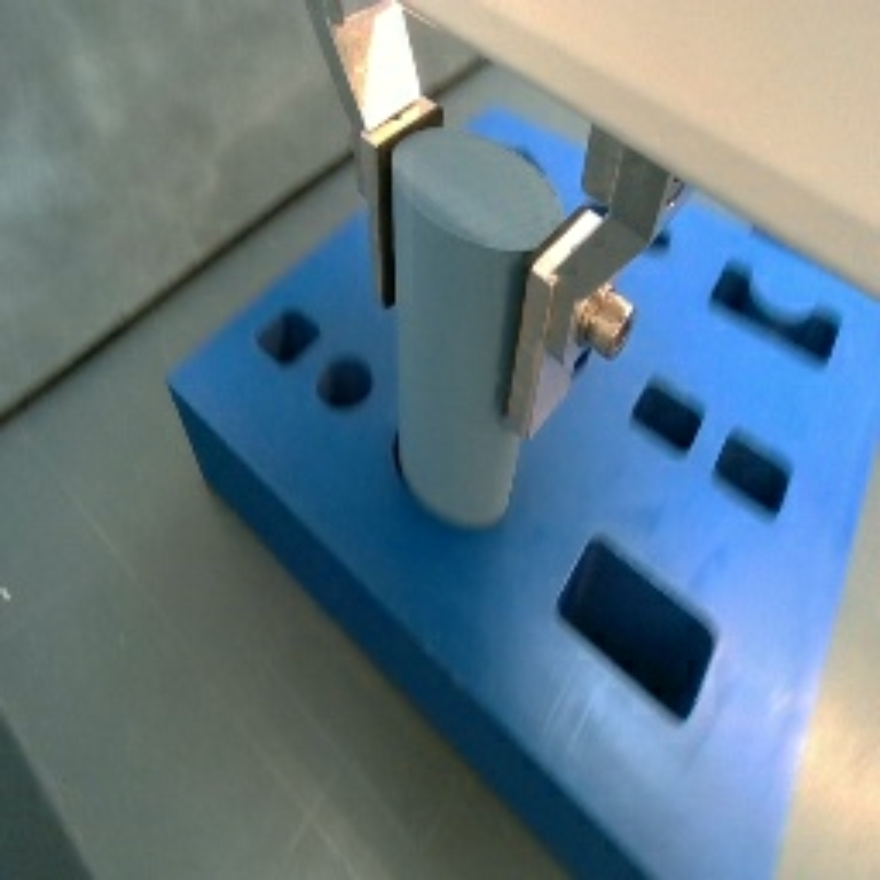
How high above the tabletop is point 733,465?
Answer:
37 mm.
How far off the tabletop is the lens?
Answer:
199 mm.
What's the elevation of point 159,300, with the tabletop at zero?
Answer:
0 mm.
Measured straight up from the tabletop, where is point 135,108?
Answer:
60 mm.
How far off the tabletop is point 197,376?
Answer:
49 mm.
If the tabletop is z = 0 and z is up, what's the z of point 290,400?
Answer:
48 mm.
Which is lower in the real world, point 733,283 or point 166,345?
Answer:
Point 166,345.
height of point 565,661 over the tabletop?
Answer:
48 mm.
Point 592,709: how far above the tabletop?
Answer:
48 mm.
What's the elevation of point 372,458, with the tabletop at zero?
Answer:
48 mm.
